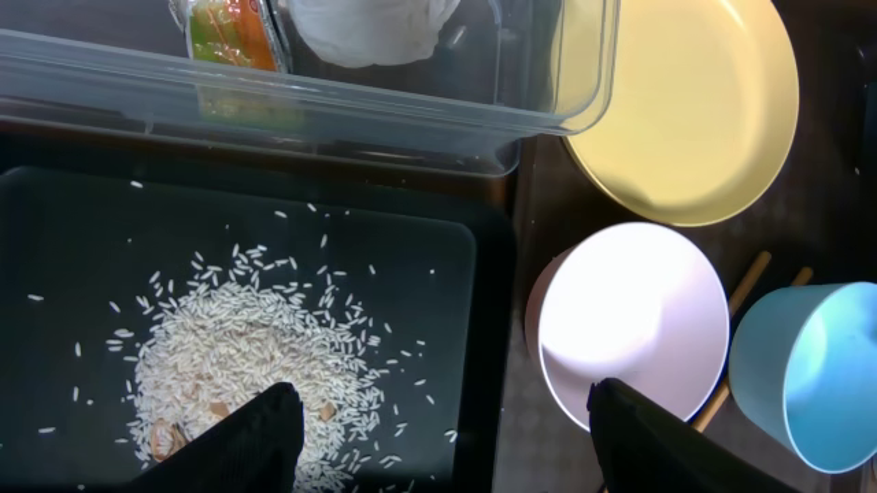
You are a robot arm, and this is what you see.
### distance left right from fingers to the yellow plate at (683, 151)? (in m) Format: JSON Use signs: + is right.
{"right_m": 0.165}

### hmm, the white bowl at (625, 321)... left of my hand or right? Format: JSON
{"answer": "right"}

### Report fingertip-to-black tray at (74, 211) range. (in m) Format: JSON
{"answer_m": 0.228}

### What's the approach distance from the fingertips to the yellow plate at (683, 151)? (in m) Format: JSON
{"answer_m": 0.230}

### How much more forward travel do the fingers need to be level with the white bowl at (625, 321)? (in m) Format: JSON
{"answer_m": 0.166}

